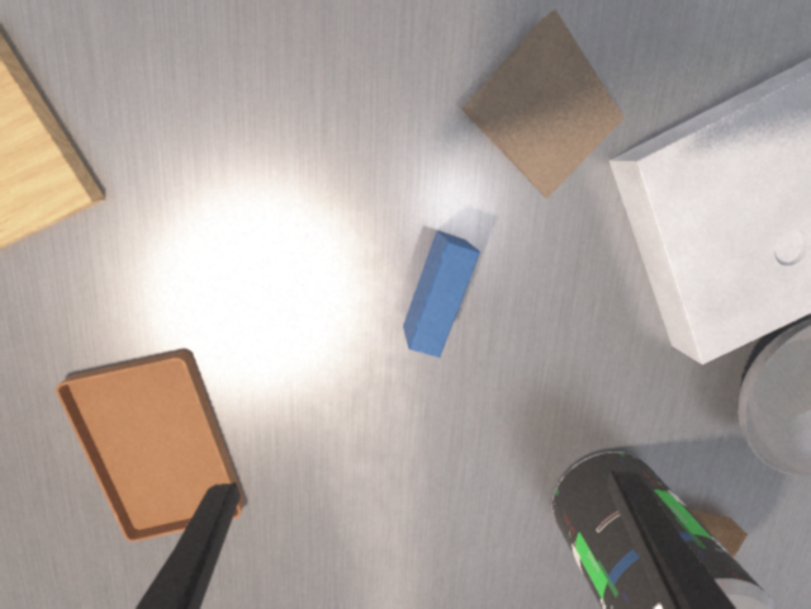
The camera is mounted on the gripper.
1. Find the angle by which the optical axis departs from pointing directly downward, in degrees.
18
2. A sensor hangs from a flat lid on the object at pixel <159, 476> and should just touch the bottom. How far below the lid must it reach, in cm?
0.9
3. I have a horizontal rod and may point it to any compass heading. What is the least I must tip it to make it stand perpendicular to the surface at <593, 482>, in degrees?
0
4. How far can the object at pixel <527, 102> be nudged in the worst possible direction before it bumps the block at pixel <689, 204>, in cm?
1.1
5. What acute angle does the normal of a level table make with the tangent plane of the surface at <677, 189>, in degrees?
90
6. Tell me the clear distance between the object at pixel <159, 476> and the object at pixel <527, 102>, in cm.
20.3
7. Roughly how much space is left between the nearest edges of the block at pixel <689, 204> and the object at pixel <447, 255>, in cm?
9.0
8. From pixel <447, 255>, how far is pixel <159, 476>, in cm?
22.5
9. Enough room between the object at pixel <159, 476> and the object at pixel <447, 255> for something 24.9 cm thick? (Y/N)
N.
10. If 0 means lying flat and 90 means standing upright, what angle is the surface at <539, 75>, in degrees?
15
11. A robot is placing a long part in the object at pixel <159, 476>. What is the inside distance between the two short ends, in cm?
10.9
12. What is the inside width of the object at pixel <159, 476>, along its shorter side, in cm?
7.0
